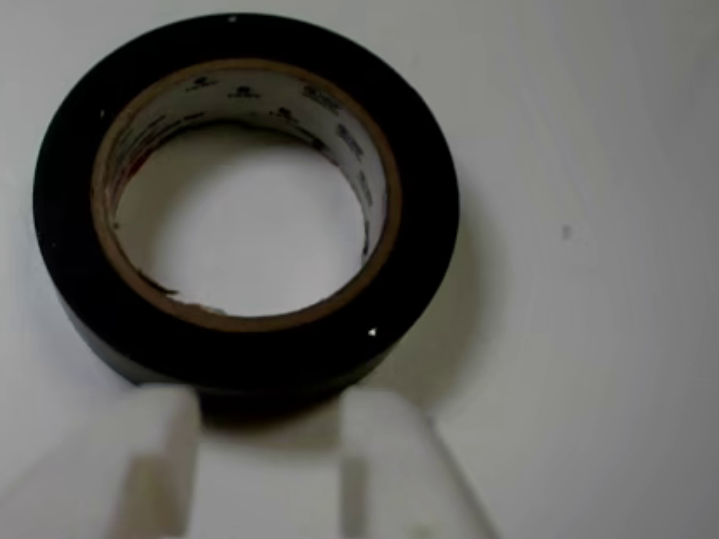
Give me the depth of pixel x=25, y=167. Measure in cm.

About 20 cm

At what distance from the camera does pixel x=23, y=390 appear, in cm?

About 17 cm

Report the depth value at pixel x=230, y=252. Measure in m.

About 0.22 m

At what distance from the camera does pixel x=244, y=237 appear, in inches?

About 9 in

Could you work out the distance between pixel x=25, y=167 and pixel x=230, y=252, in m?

About 0.12 m

